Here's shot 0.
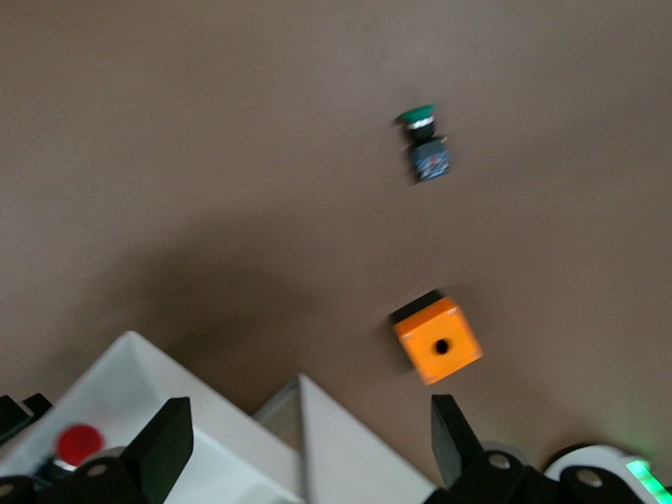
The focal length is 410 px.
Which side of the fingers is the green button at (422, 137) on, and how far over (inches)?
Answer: 4.3 right
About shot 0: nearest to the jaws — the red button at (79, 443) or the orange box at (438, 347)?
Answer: red button
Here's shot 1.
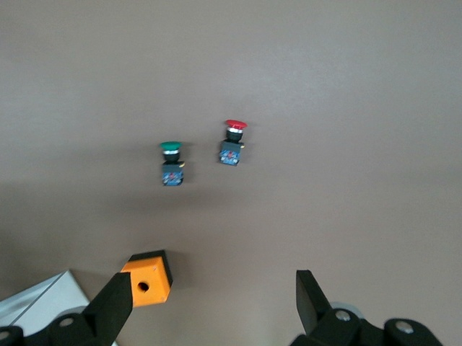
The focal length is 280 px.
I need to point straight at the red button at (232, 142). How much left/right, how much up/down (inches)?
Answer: 0.6 right, 3.0 up
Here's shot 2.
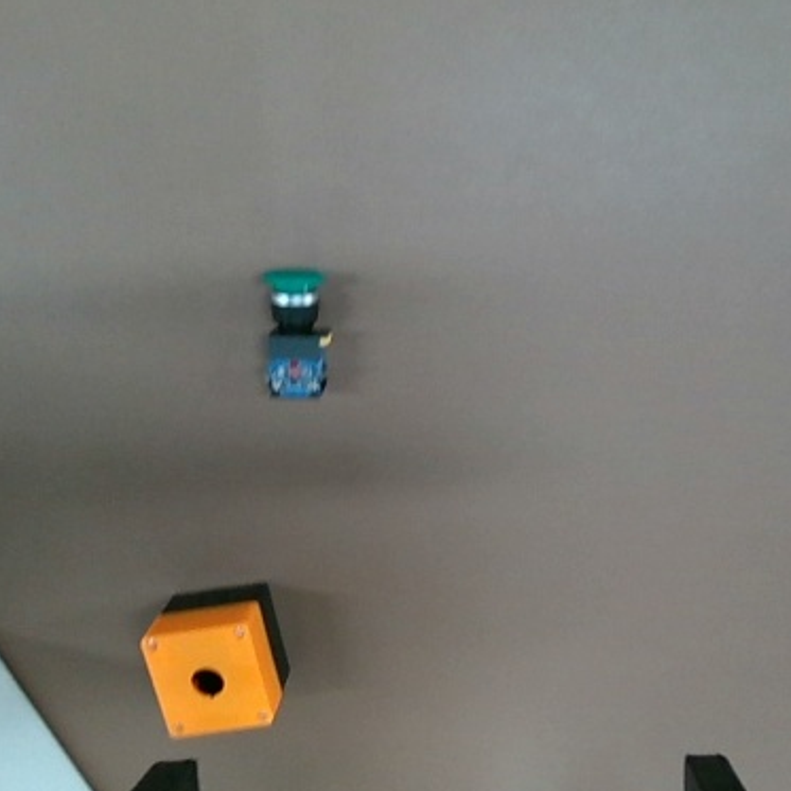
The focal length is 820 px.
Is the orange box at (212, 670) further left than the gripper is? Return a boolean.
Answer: True
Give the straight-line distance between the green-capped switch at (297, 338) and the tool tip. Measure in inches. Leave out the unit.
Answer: 15.5
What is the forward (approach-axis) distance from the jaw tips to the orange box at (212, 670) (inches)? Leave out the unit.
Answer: 15.3
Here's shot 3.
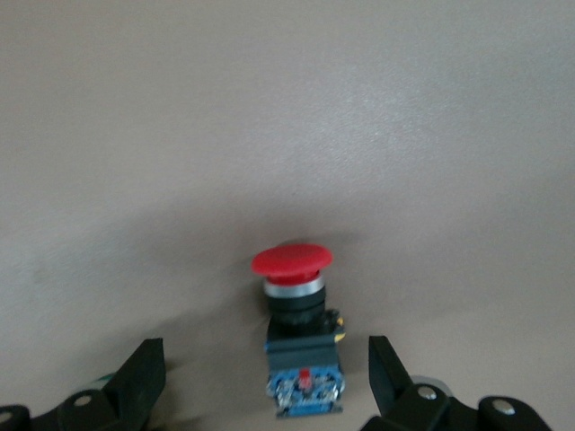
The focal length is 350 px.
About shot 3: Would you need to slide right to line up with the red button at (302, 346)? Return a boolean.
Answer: True
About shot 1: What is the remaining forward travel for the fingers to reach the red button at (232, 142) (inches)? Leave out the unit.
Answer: 14.1
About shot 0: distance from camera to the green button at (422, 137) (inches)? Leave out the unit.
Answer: 18.0
